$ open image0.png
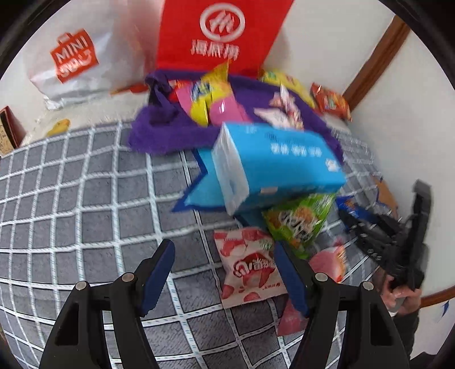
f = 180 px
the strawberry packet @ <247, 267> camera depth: 144 millimetres
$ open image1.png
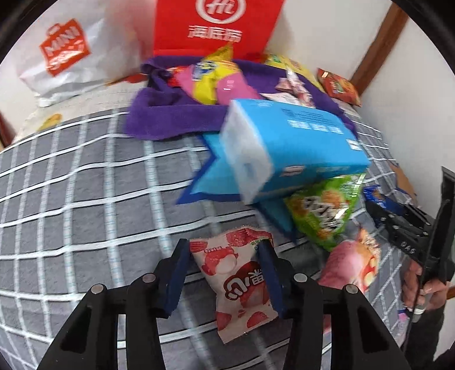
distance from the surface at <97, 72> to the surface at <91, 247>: 293 millimetres
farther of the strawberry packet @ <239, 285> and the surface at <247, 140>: The surface at <247, 140>
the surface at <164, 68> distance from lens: 239 millimetres
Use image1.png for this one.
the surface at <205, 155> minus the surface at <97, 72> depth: -28 millimetres
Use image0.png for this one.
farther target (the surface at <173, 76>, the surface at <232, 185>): The surface at <173, 76>
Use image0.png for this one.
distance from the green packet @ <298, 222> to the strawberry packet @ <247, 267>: 70 millimetres
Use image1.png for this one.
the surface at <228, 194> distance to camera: 160 millimetres
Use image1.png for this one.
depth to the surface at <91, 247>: 105 millimetres
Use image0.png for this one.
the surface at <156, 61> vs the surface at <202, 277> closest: The surface at <202, 277>
